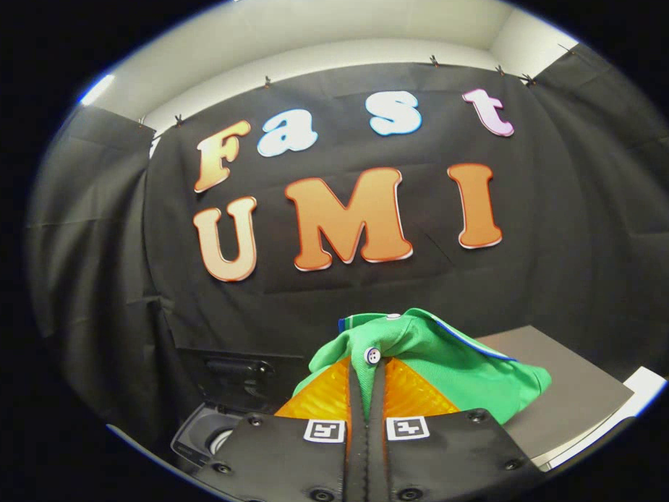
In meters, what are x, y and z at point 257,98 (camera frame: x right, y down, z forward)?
(-0.399, -0.811, 0.812)

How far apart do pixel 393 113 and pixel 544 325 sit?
1.150 m

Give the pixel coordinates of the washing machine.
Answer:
(215, 432)

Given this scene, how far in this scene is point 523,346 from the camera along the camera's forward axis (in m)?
0.266

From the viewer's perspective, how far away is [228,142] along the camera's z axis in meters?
0.829

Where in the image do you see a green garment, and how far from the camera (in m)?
[432, 356], 0.131 m

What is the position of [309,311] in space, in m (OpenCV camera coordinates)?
(-0.090, 0.233, 0.766)

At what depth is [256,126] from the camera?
805mm

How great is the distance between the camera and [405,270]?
2.310 feet

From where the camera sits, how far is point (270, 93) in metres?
0.800

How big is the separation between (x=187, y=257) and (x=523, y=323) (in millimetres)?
1416

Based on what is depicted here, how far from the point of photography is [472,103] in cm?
63.6

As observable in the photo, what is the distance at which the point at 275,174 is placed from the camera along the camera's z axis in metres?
0.778

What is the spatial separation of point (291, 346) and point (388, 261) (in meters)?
0.497

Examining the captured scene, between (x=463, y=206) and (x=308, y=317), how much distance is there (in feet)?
2.209

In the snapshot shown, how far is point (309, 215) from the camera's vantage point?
0.749 meters

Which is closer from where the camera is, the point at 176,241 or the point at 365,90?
the point at 365,90
